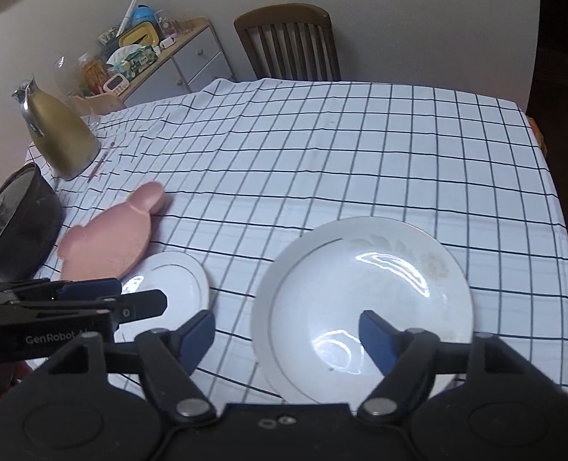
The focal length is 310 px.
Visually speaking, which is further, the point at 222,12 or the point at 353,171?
the point at 222,12

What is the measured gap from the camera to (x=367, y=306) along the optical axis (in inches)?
11.90

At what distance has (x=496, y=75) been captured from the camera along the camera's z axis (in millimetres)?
912

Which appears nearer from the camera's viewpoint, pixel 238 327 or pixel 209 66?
pixel 238 327

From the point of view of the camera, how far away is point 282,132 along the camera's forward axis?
506 mm

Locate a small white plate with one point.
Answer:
(167, 283)

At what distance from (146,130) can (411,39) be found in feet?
3.155

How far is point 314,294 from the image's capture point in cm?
32.6

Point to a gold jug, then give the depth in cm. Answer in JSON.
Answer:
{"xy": [59, 131], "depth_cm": 59.5}

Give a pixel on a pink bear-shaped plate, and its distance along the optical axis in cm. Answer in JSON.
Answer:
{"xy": [113, 237], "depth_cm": 47.1}

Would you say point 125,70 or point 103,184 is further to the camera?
point 125,70

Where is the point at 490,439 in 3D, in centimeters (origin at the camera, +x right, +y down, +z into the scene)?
(3.7, 3.7, 3.9)

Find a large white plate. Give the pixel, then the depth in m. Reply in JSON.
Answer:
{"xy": [363, 292], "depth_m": 0.312}

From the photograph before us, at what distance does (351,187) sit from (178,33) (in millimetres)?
1172

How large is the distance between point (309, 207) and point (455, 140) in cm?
23.7

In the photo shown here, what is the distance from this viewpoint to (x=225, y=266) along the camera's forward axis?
15.00 inches

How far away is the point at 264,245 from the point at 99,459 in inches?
13.71

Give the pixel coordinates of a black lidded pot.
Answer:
(13, 229)

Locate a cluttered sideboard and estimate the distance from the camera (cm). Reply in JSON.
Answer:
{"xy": [153, 63], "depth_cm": 94.9}

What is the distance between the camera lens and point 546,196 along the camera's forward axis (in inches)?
11.93

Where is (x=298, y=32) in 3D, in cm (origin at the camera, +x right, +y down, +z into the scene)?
(5.1, -75.2, 103.7)

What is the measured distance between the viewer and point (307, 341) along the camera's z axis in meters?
0.300

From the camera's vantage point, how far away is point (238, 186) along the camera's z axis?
0.459 meters
